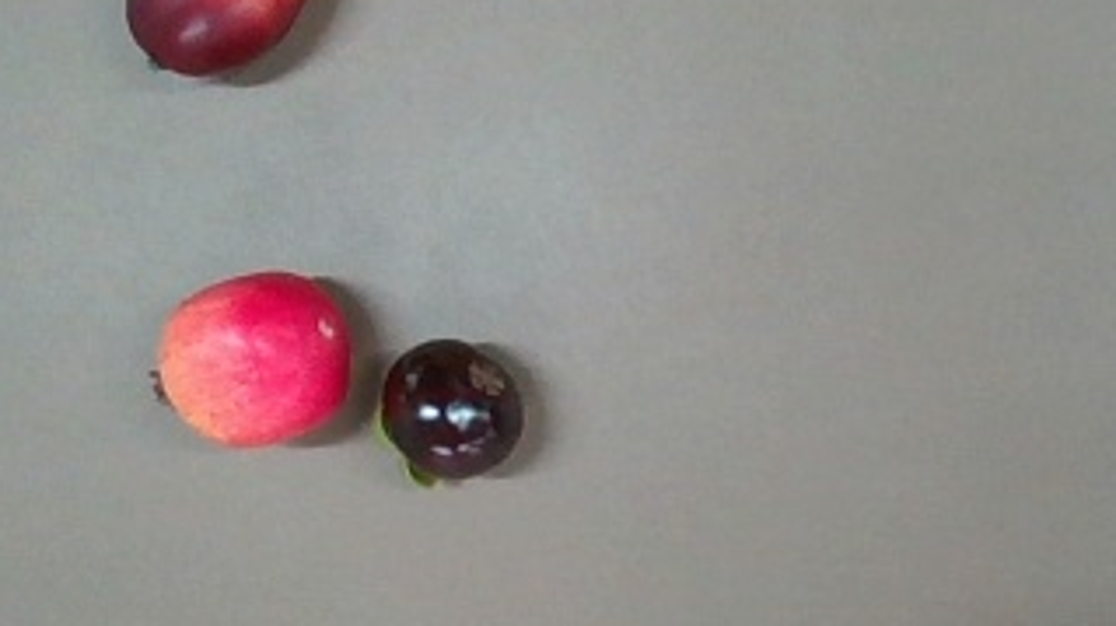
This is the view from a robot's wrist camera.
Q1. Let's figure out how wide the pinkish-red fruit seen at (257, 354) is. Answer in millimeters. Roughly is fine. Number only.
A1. 78

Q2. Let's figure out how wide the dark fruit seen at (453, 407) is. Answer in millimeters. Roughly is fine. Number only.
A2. 56

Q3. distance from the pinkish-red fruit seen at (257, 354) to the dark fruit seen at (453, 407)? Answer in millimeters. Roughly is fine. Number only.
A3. 83

